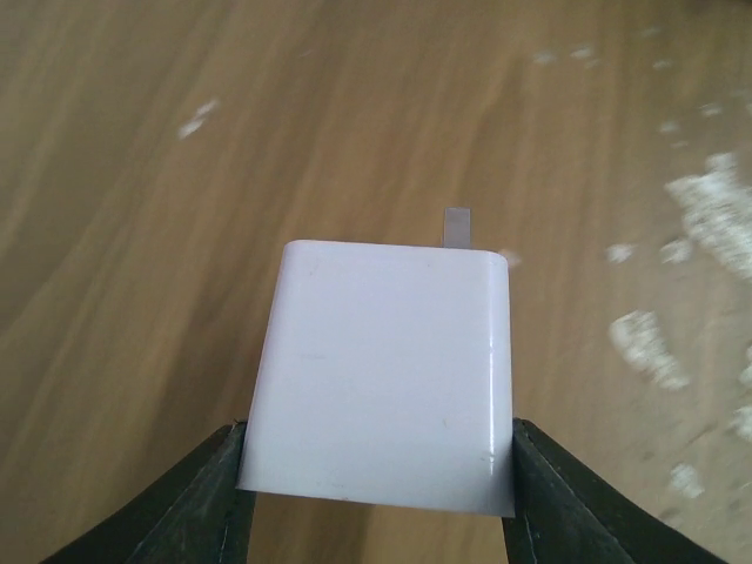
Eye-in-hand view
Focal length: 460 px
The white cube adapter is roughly 4.6 centimetres across.
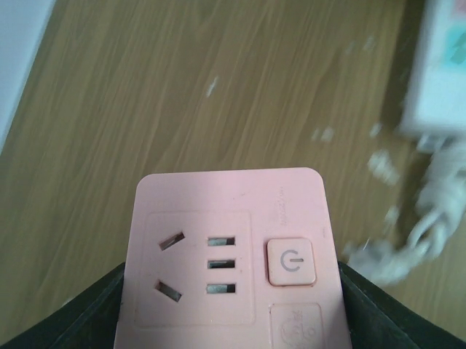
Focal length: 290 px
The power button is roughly 1.2 centimetres across.
